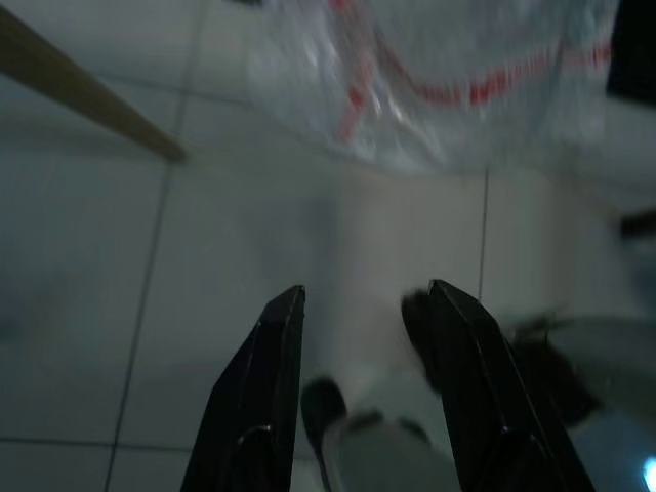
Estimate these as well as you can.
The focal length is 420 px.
Prompt: Are the camera and pixel (427, 110) separated by more than 950 millimetres?
Response: no

Prompt: depth from camera for pixel (509, 192)
[mm]
Response: about 808 millimetres

Prompt: At what distance from the camera does pixel (148, 352) appear? [mm]
Response: about 663 millimetres

Prompt: does pixel (494, 335) exceed 60 millimetres in distance from the camera
Response: yes

Prompt: Please report the distance between the lens and pixel (522, 64). [mm]
Response: about 607 millimetres

Prompt: Identify the one closer to the camera: pixel (382, 128) or pixel (278, 395).
Response: pixel (278, 395)

Prompt: Measure pixel (278, 395) to pixel (522, 64), straight line. [mm]
Response: about 665 millimetres

Prompt: Estimate how far pixel (382, 128) lies from pixel (148, 352) in the physical scene. [mm]
Response: about 526 millimetres

